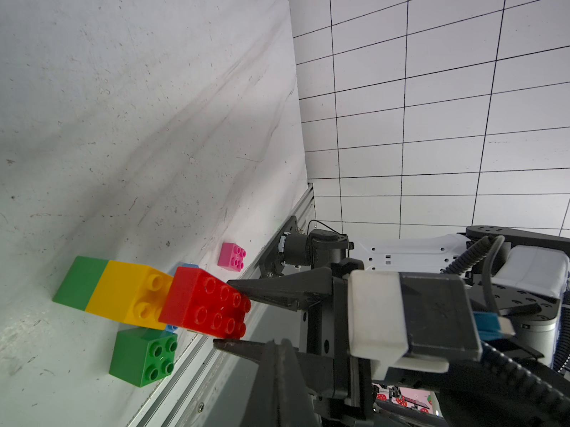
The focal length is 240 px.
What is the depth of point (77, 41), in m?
0.18
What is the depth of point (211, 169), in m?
0.32
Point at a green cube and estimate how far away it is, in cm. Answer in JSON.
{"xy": [141, 363], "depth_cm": 18.7}
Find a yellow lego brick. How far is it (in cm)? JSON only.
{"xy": [132, 289], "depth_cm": 14.0}
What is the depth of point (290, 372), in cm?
7.3
